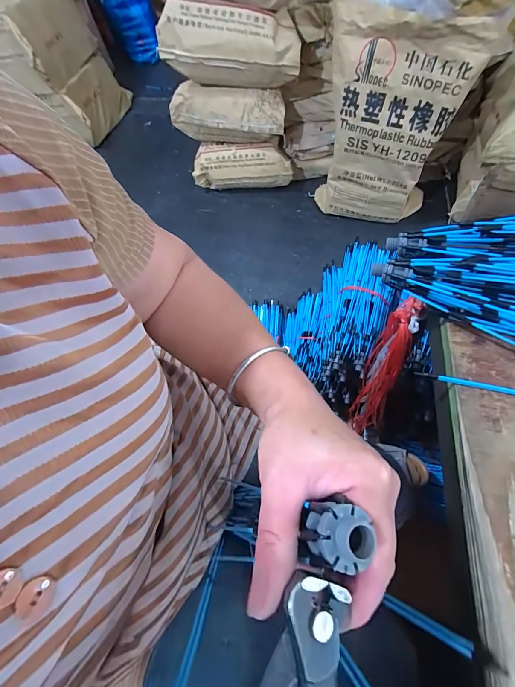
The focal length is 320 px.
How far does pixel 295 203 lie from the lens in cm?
154.6

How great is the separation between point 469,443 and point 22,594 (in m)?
0.265

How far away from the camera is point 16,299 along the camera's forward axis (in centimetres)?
14.5

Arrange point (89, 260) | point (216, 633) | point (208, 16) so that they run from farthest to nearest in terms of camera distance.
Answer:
point (208, 16) > point (216, 633) > point (89, 260)

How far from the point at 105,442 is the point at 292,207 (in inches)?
62.50

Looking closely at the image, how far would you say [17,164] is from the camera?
13.7cm

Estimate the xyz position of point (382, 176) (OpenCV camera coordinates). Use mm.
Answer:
(509, -677, 1166)

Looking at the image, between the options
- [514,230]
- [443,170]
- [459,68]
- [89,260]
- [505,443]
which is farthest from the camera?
[443,170]

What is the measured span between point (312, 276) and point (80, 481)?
122.7 centimetres

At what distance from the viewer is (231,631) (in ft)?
1.038

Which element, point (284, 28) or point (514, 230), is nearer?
point (514, 230)

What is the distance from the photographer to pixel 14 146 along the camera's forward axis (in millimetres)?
135

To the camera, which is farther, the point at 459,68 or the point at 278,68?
the point at 278,68

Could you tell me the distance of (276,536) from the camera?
0.153 metres

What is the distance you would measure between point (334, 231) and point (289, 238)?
0.217 m

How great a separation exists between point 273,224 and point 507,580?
5.041 feet

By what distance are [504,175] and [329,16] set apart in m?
1.374

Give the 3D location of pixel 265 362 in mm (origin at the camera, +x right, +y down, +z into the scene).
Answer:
(8, 12, 233)

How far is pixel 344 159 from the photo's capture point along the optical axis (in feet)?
3.910

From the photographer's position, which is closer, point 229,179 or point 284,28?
point 284,28

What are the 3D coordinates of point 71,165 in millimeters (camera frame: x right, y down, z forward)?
(-94, -92, 163)

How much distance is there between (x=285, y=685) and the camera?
136 millimetres

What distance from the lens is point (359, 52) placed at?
907 mm
